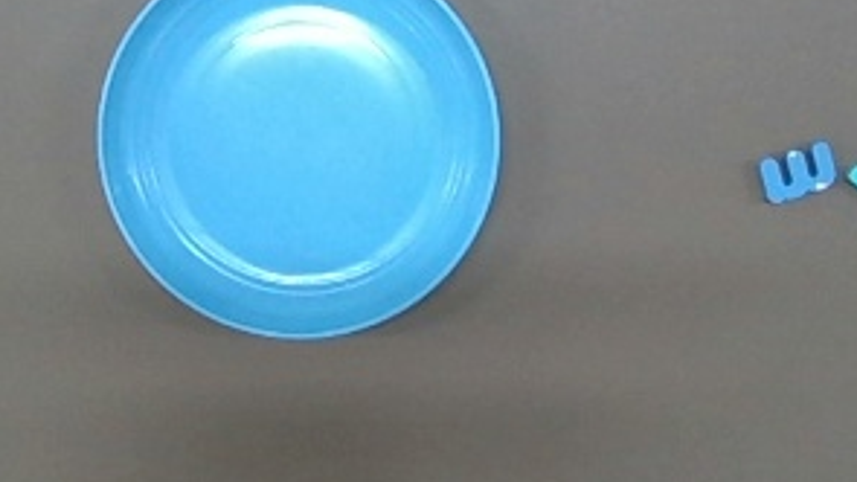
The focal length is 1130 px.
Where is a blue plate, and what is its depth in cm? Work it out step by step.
Position in the image: (300, 105)
Opposite edges: (100, 139), (498, 139)
Span in the image = 498 - 100 = 398 px
Actual span: about 19.6 cm
Depth = focal length * actual span / span in the image = 1130 * 19.6 / 398 = 55.6 cm
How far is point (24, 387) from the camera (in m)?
0.592
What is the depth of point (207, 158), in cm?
56.8
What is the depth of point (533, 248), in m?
0.582
